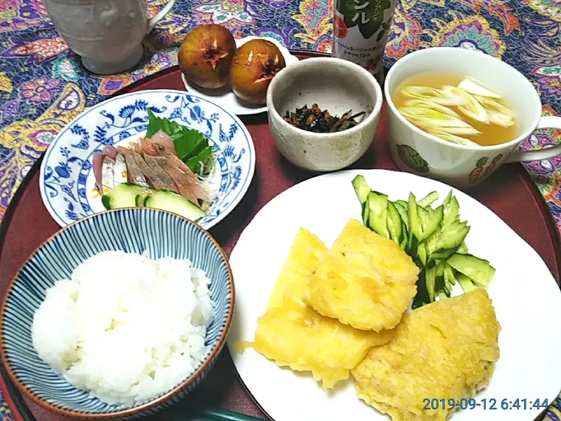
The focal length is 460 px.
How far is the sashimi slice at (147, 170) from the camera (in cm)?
35.0
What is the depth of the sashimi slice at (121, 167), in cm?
35.3
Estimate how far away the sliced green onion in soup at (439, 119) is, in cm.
35.0
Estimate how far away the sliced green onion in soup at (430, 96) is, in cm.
36.4
